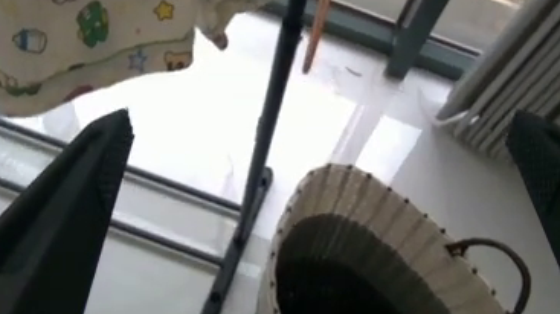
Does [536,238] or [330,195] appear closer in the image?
[330,195]

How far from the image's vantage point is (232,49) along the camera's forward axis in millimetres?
1556

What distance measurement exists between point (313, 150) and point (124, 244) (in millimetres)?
589

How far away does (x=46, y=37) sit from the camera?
1.663 ft

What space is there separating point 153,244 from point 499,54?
1027 mm

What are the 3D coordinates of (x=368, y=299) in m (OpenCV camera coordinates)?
(0.196, 0.310, 1.097)

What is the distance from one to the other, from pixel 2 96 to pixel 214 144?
90.7cm

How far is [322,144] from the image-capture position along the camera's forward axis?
1481 mm

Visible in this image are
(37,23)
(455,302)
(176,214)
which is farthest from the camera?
(176,214)

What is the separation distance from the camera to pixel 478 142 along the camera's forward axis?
1.51 meters

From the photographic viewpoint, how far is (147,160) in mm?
1378

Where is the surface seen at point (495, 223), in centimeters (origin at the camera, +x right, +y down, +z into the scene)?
(63.3, 19.2, 145.3)

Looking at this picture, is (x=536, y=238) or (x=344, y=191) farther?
(x=536, y=238)

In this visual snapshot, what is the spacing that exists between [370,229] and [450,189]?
59.3 cm

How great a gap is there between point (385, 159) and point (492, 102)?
13.48 inches

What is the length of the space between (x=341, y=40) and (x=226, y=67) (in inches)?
15.89

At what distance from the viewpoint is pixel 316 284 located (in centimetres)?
112.1

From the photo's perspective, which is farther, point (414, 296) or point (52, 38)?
point (414, 296)

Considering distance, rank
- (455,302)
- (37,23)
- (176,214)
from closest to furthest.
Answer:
1. (37,23)
2. (455,302)
3. (176,214)

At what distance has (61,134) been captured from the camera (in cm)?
136.2

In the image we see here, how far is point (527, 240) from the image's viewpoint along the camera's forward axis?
1.44 metres

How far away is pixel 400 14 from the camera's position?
5.242 feet

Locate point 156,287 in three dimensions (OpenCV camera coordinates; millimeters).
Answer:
(-292, 309, 1194)
